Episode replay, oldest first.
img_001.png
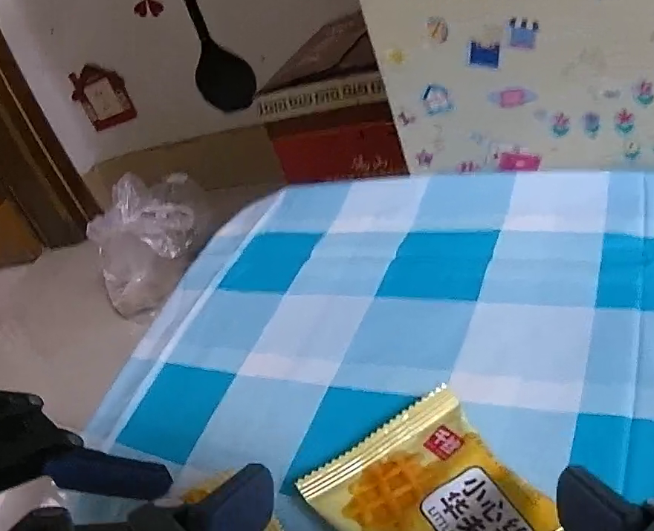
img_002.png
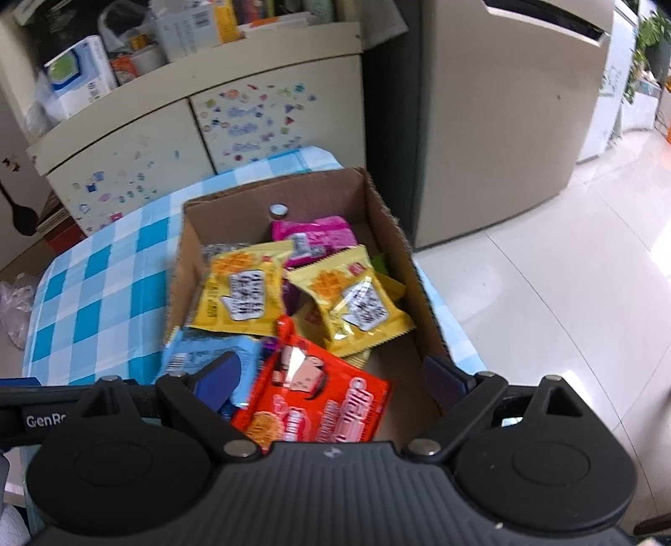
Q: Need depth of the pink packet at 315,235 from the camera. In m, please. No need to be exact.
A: It's about 0.29 metres away.
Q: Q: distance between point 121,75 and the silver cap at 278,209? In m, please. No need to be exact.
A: Roughly 0.33 metres.
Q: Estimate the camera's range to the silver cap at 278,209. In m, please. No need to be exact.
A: The depth is 0.31 metres.
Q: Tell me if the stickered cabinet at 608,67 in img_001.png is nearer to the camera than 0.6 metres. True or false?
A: True.
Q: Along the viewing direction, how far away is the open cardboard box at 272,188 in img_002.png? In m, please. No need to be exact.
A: Somewhere near 0.29 metres.
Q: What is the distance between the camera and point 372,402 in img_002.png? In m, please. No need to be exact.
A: Estimated at 0.20 metres.
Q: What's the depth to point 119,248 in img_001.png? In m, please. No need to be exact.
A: Roughly 0.78 metres.
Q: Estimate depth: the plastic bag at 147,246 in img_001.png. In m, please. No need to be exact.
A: Estimated at 0.76 metres.
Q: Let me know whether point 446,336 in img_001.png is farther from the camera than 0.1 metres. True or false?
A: True.
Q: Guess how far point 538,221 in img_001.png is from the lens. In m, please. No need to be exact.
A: I'd estimate 0.28 metres.
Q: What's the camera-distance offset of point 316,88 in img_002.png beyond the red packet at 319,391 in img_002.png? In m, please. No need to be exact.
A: Approximately 0.23 metres.
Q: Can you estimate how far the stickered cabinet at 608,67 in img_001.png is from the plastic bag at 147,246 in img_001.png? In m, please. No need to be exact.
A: Roughly 0.65 metres in a straight line.
